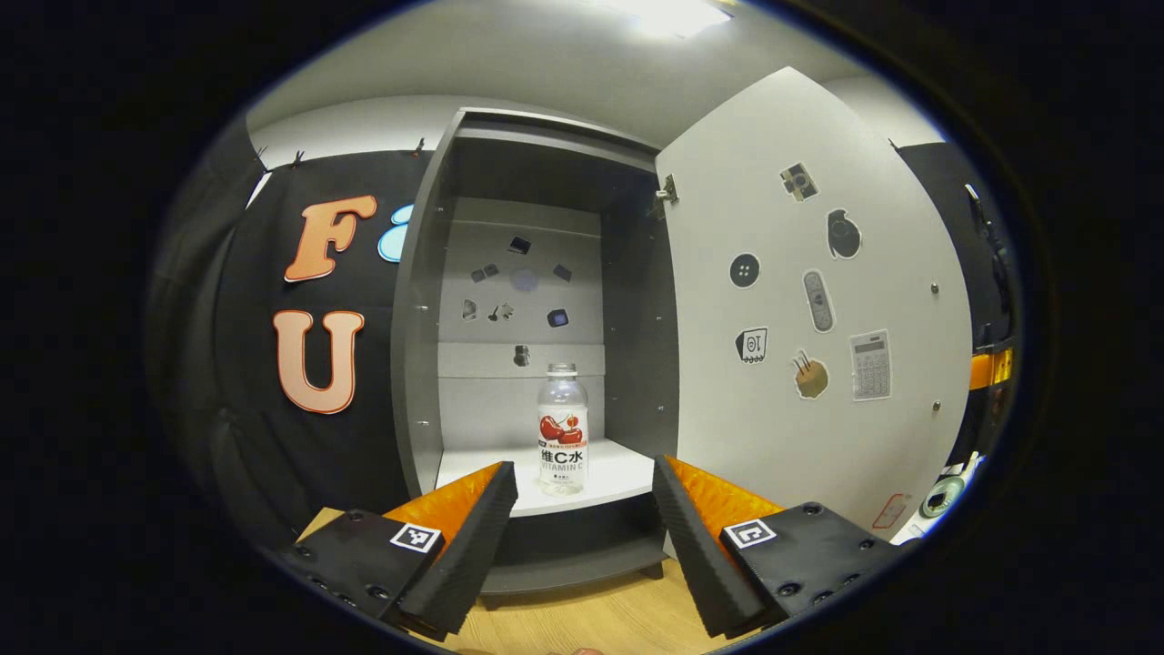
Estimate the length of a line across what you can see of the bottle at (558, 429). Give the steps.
Real size: about 6.1 cm
Opposite edges: (538, 429), (587, 429)
Size in the image = 587 - 538 = 49 px
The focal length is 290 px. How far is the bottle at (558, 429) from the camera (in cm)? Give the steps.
Depth = focal length * real size / size in the image = 290 * 6.1 / 49 = 36.1 cm
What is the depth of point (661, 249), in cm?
46.2
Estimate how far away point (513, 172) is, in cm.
47.9
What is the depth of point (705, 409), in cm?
34.0
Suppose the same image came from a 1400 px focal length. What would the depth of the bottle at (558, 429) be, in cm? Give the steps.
Depth = focal length * real size / size in the image = 1400 * 6.1 / 49 = 174.3 cm
